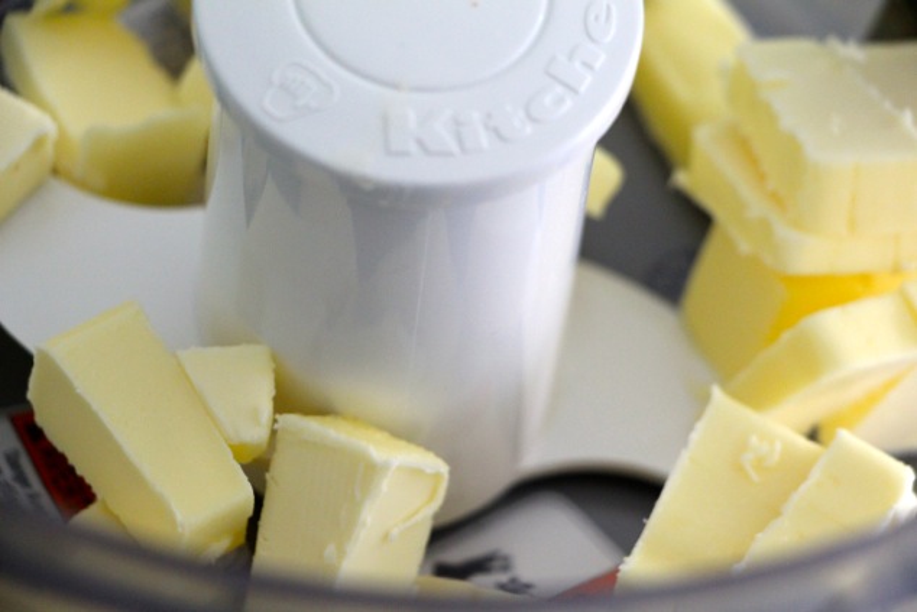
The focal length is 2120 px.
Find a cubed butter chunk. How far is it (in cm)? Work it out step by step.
Position in the image: (139, 433)
Edge pixels: (64, 334), (226, 549)
Span in the image = sqrt((226 - 64)^2 + (549 - 334)^2) = 269 px
Actual span: about 3.0 cm
Depth = focal length * actual span / span in the image = 2120 * 3.0 / 269 = 23.6 cm
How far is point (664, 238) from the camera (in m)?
0.311
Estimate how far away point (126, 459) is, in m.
0.233
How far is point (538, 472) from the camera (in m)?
0.276
